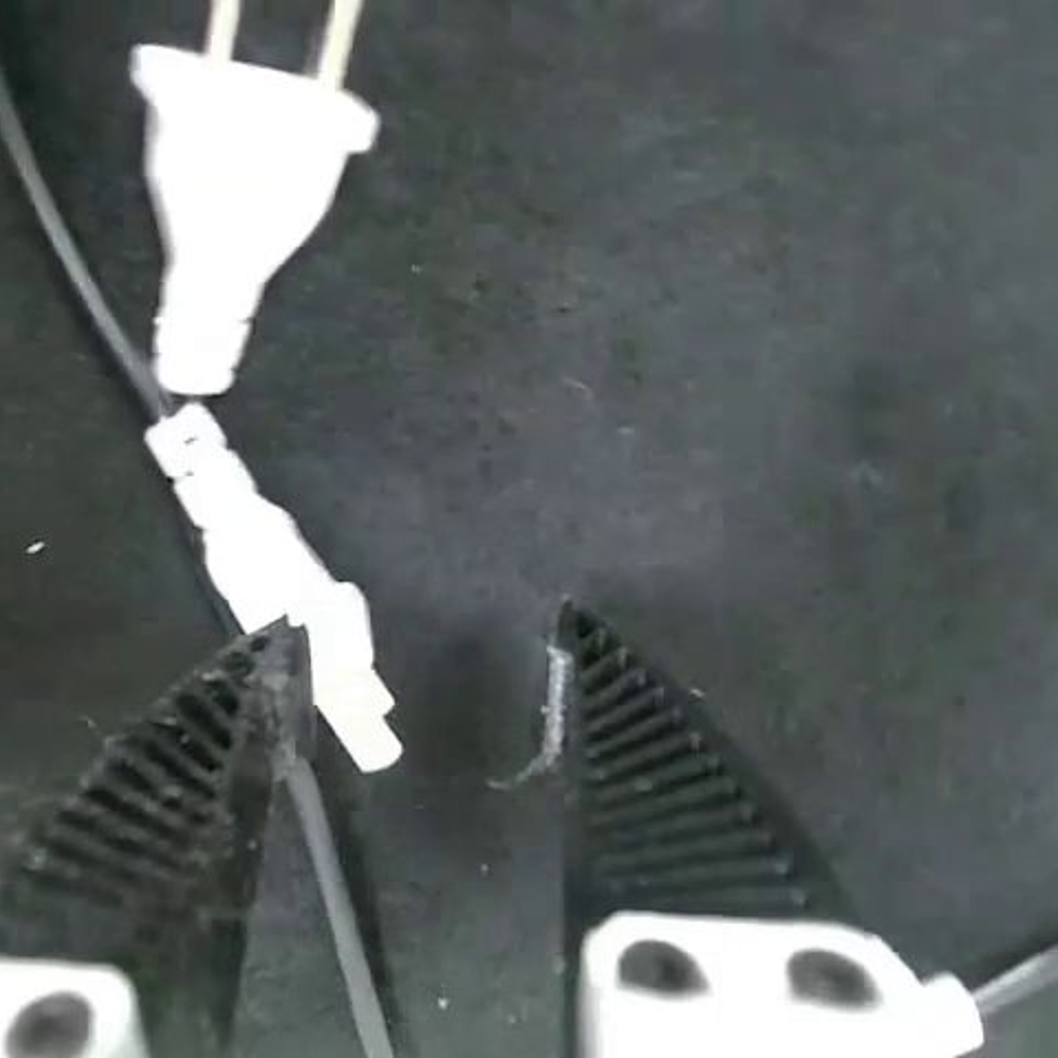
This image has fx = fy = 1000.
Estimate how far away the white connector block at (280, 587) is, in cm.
14.9
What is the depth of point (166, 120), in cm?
11.9
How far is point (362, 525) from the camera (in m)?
0.140
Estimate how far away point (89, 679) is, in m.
0.149
